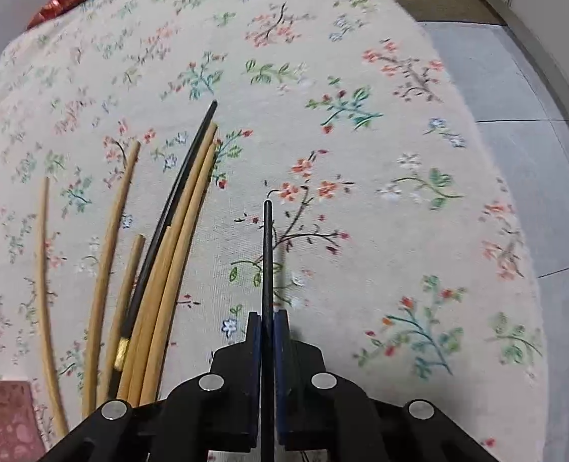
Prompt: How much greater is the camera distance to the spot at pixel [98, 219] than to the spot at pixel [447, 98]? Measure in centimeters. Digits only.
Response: 3.1

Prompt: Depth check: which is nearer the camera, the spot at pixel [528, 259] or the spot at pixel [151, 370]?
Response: spot at pixel [528, 259]

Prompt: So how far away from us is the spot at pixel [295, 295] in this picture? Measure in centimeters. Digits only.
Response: 14.3

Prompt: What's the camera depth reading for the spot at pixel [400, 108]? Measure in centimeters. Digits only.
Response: 15.9

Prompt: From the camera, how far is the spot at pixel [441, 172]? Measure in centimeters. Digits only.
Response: 14.3

